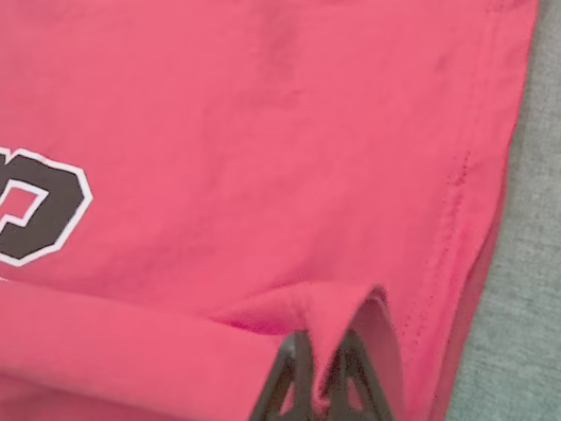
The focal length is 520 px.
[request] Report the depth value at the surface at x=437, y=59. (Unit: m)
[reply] approximately 0.197 m
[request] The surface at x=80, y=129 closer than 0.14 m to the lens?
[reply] no
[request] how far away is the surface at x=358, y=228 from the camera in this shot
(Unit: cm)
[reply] approximately 16.8 cm
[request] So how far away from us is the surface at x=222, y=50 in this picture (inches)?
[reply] approximately 8.6 in
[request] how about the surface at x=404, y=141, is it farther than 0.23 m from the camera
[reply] no
